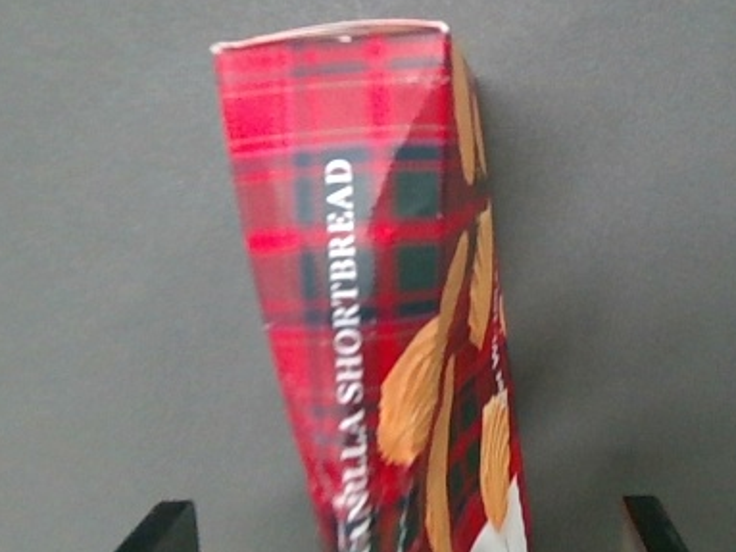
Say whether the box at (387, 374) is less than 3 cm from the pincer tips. No
